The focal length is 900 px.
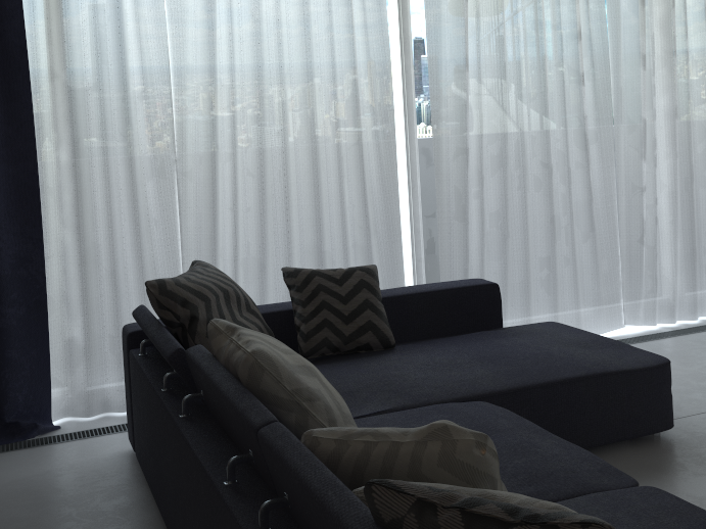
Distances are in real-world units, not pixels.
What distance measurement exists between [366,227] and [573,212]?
120 centimetres

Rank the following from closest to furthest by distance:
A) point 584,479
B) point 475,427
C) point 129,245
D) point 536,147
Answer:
point 584,479, point 475,427, point 129,245, point 536,147

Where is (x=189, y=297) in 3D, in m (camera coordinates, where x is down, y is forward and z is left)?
(0.11, 3.15, 0.56)

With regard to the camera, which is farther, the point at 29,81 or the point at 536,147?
the point at 536,147

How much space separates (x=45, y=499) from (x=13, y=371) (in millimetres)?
839

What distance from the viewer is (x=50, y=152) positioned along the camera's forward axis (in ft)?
13.0

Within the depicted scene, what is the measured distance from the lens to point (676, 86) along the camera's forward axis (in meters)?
5.00

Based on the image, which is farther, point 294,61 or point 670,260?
point 670,260

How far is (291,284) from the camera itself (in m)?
3.71

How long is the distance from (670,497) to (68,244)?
2778 mm

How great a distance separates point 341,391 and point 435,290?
95 centimetres

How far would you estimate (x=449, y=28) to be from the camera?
4.53m

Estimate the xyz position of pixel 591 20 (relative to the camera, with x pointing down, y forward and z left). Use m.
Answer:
(-1.33, 4.81, -1.31)

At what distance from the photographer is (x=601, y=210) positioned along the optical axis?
4.96 m

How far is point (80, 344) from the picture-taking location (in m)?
4.09

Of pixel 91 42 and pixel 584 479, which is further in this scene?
pixel 91 42

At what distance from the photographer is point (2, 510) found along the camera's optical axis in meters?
3.20

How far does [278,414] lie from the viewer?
2300 millimetres

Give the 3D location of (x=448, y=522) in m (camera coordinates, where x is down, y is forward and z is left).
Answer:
(0.37, 1.35, -0.14)

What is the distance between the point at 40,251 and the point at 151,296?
1.08 metres

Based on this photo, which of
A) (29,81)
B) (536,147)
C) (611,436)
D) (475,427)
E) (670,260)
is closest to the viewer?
(475,427)

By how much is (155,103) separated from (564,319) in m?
2.46

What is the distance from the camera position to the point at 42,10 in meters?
3.88
